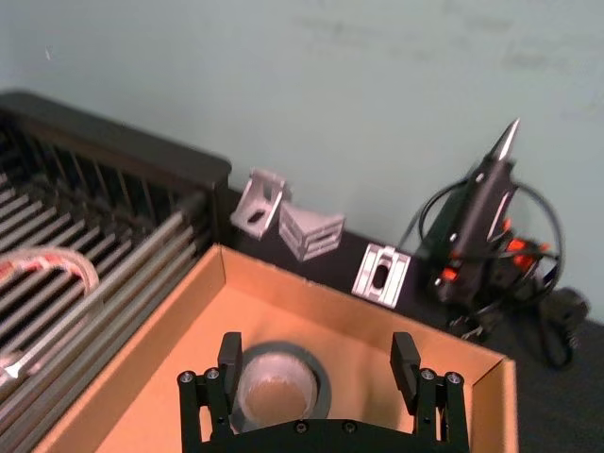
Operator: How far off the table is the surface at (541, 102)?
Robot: 13.8 centimetres
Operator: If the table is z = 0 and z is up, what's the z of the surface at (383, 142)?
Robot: 7.9 centimetres
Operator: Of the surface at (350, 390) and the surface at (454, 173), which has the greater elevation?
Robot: the surface at (454, 173)
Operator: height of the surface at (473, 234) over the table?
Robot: 6.8 centimetres
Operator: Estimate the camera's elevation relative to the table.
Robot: 23.2 centimetres
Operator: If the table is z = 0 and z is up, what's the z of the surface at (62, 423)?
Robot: 3.8 centimetres
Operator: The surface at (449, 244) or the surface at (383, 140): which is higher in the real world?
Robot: the surface at (383, 140)
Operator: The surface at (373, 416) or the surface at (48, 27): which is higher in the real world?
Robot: the surface at (48, 27)
